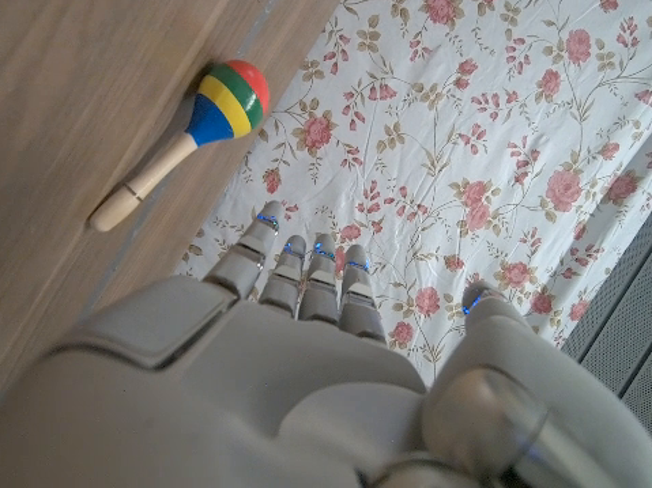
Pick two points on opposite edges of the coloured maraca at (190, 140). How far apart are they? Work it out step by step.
Actual size ≈ 17.9 cm
Edge pixels: (101, 230), (259, 72)
Size in the image = √((259 − 101)² + (230 − 72)²) = 223 px
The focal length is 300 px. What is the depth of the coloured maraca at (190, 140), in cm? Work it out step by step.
Distance from the camera = focal length × actual size ÷ size in the image = 300 × 17.9 ÷ 223 = 24.1 cm
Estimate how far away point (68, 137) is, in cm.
17.1
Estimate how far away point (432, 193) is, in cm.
62.9
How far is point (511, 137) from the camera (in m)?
0.634
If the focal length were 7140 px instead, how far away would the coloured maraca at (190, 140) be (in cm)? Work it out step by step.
Distance from the camera = focal length × actual size ÷ size in the image = 7140 × 17.9 ÷ 223 = 573.1 cm
